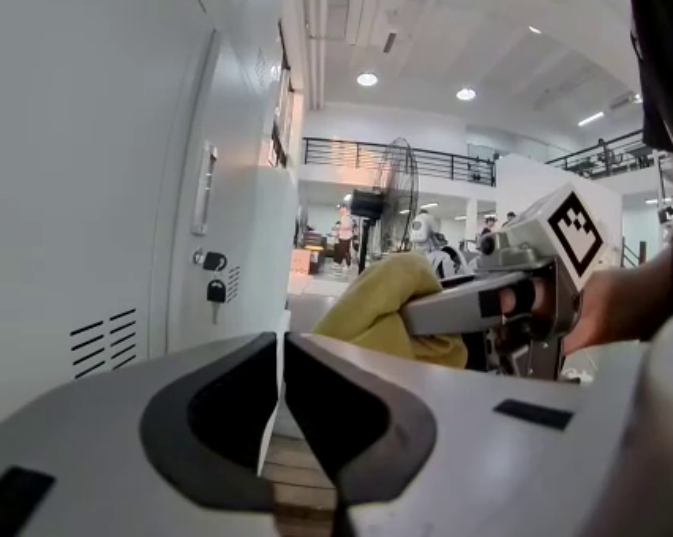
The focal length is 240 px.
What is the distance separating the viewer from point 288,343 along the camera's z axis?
0.343ft

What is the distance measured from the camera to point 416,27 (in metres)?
2.639

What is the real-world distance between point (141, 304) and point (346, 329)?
171 millimetres

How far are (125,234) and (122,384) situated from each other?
0.136 metres

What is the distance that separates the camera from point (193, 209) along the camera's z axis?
218mm

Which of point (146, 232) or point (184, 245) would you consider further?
point (184, 245)

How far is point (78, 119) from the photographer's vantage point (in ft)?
0.221

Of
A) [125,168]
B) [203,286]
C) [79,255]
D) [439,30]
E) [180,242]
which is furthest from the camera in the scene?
[439,30]

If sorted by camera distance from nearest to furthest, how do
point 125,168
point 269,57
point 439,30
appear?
point 125,168
point 269,57
point 439,30

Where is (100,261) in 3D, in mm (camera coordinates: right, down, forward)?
(-156, 3, 113)

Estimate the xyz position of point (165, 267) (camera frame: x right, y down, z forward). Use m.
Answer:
(-0.163, 0.005, 0.194)

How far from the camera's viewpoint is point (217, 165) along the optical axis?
0.848 ft

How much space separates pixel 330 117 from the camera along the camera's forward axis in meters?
4.384

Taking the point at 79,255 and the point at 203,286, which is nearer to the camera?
the point at 79,255

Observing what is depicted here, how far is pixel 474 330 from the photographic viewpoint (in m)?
0.169

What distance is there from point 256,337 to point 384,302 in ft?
0.297

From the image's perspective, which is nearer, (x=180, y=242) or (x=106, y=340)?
(x=106, y=340)

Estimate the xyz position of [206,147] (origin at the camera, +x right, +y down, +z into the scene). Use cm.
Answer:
(-14.4, -13.5, 21.9)

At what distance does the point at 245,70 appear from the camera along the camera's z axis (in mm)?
291

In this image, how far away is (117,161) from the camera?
109 millimetres

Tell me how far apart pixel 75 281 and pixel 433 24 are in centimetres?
468.4

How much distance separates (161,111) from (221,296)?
199 mm

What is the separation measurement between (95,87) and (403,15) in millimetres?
4473
